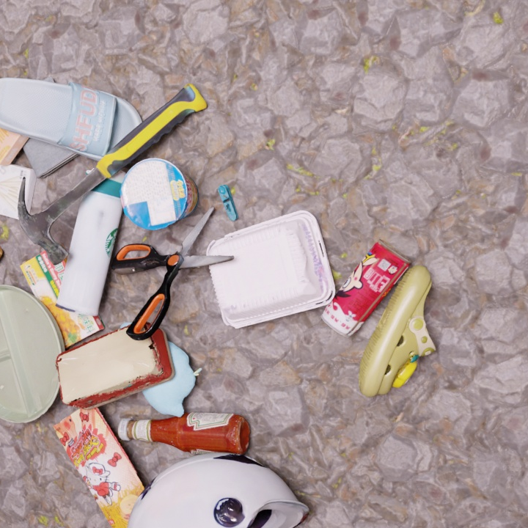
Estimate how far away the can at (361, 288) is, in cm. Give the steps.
Edges: (394, 250), (330, 327)
Real size parallel to the image plane ≈ 13.6 cm
Size in the image = √((394 - 330)² + (327 - 250)²) = 100 px
Focal length ≈ 670 px
Distance from the camera = focal length · real size / size in the image = 670 · 13.6 / 100 = 91.1 cm
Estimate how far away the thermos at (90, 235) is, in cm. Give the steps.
Edges: (117, 174), (83, 315)
Real size parallel to the image plane ≈ 22.1 cm
Size in the image = √((117 - 83)² + (315 - 174)²) = 145 px
Distance from the camera = focal length · real size / size in the image = 670 · 22.1 / 145 = 102.1 cm
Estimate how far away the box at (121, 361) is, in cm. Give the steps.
Edges: (59, 385), (169, 348)
Real size parallel to the image plane ≈ 17.2 cm
Size in the image = √((169 - 59)² + (385 - 348)²) = 116 px
Distance from the camera = focal length · real size / size in the image = 670 · 17.2 / 116 = 99.3 cm
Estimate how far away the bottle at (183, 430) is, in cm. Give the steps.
Edges: (117, 431), (249, 433)
Real size parallel to the image plane ≈ 20.2 cm
Size in the image = √((249 - 117)² + (433 - 431)²) = 132 px
Distance from the camera = focal length · real size / size in the image = 670 · 20.2 / 132 = 102.5 cm
